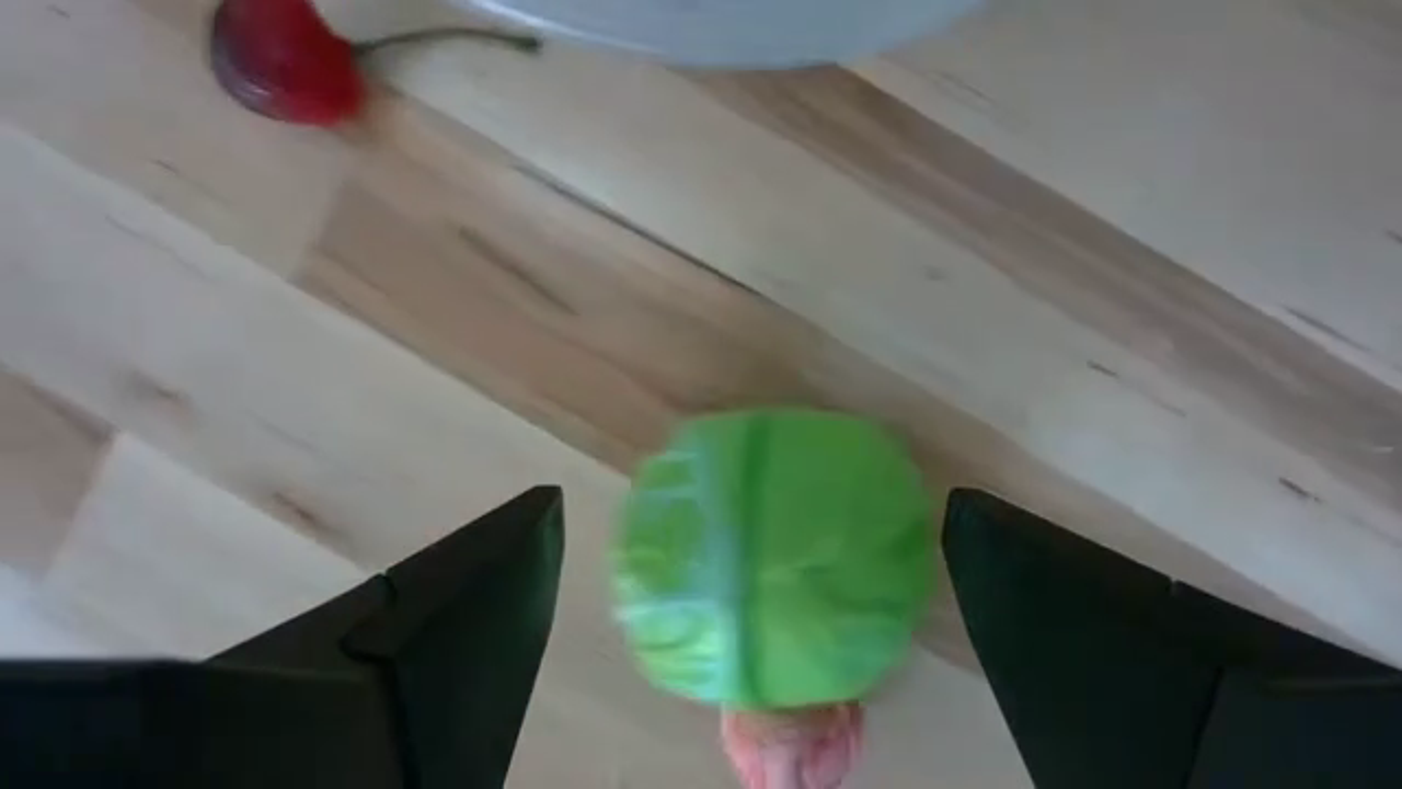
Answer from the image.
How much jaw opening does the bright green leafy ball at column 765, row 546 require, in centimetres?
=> 5.0 centimetres
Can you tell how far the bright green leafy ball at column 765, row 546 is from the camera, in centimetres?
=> 9.9 centimetres
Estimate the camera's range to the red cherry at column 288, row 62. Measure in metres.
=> 0.121 metres
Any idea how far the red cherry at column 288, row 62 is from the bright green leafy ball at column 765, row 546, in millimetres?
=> 115 millimetres
